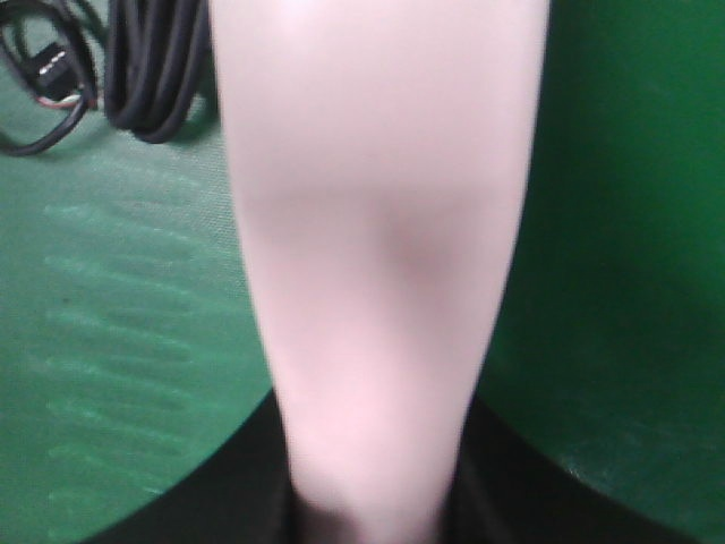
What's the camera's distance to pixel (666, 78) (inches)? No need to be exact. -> Estimated at 6 in.
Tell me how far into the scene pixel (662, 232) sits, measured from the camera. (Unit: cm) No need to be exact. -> Its depth is about 18 cm.
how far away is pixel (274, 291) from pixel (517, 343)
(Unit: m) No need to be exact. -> It comes to 0.14 m.
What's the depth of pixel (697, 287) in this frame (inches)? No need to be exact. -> 7 in or so.
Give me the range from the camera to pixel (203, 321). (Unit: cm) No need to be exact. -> Depth: 20 cm.
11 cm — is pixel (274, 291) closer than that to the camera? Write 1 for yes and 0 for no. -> 1
